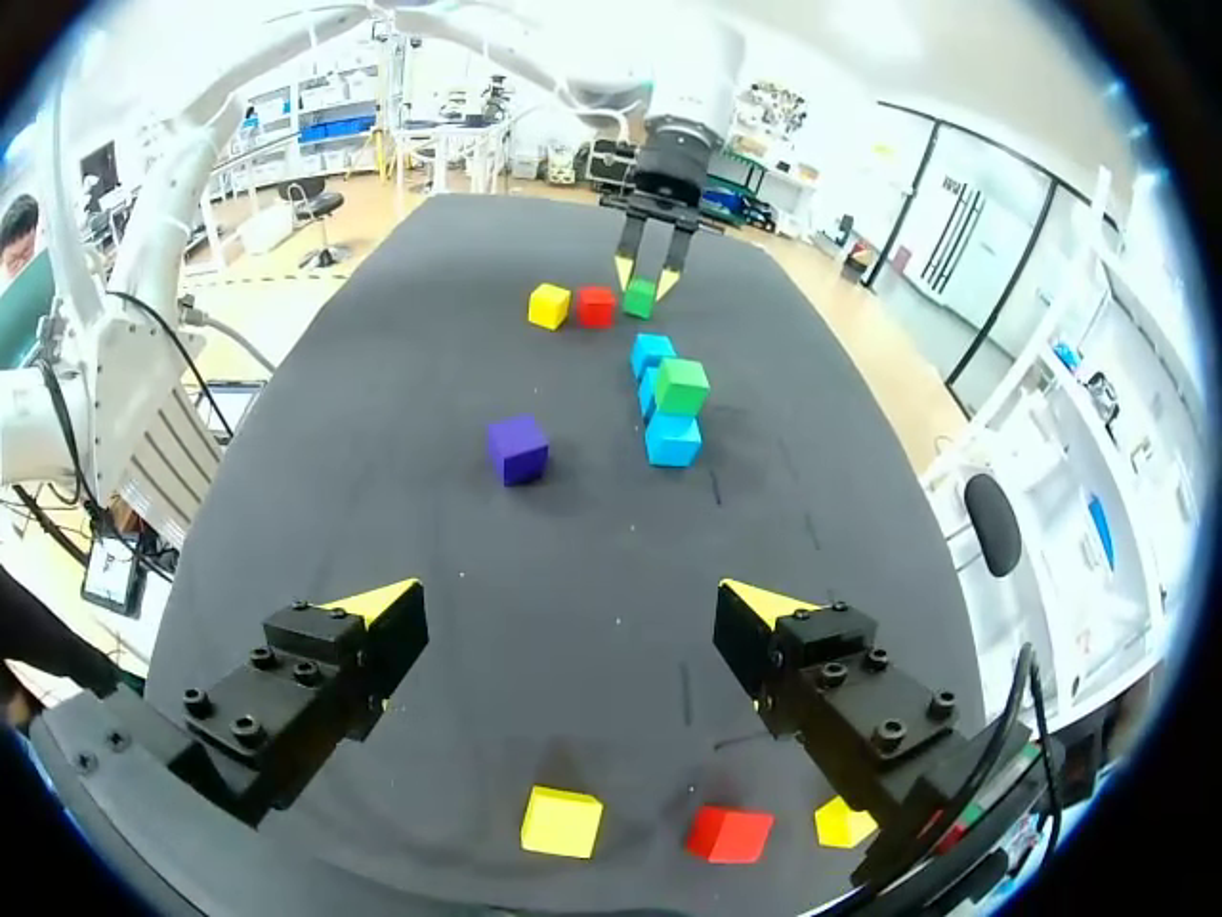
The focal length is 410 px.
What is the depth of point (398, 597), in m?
0.088
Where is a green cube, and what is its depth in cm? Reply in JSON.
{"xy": [680, 392], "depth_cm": 27.0}
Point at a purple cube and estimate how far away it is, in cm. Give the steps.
Pixel: (516, 440)
Edges: (511, 420), (527, 483)
Apparent span = sqrt((527 - 511)**2 + (483 - 420)**2) = 65 px
Real span ~ 4.2 cm
Depth = focal length * real span / apparent span = 410 * 4.2 / 65 = 26.5 cm
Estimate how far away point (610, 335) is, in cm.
39.0
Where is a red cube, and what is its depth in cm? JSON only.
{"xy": [596, 300], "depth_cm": 37.5}
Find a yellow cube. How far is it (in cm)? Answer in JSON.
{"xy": [548, 300], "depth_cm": 36.0}
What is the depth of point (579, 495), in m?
0.266
